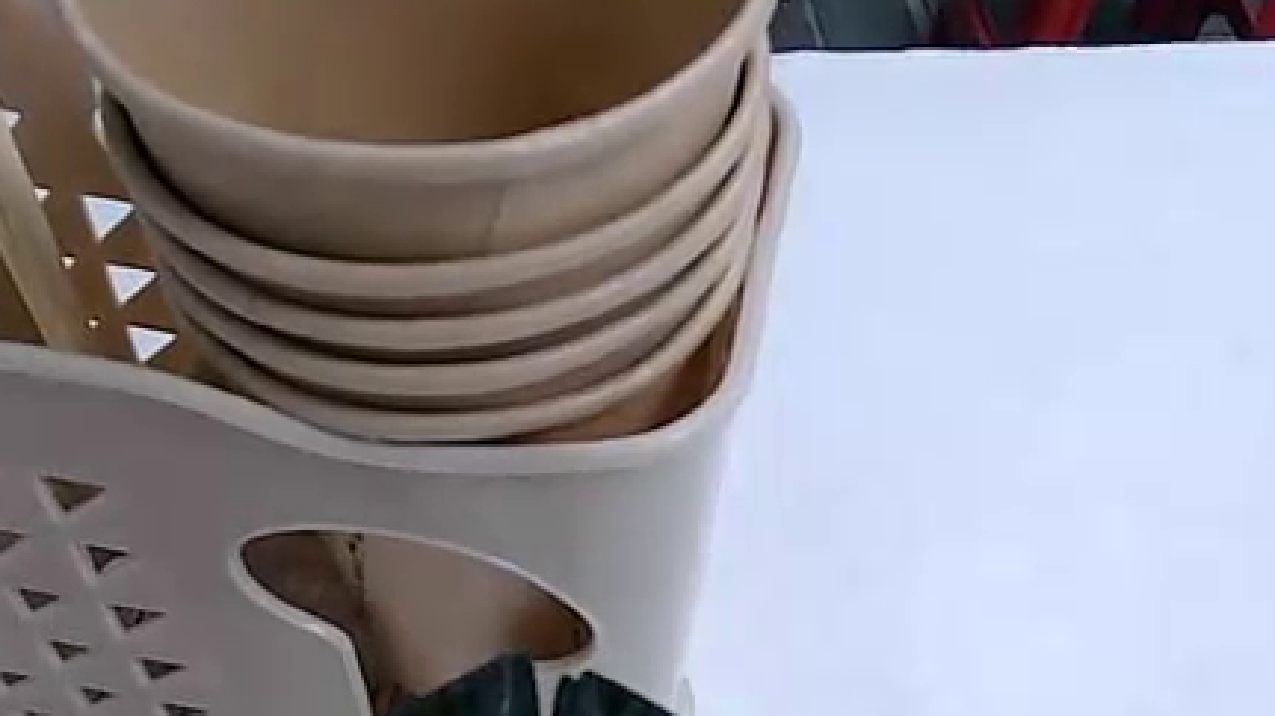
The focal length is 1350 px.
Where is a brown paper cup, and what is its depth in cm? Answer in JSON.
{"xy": [389, 25], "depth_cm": 17.2}
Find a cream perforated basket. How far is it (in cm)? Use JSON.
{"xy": [48, 513], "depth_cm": 18.2}
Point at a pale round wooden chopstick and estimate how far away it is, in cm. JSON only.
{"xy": [42, 285], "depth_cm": 21.6}
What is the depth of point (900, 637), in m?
0.313
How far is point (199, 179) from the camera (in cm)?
13.4
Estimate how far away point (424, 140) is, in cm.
18.2
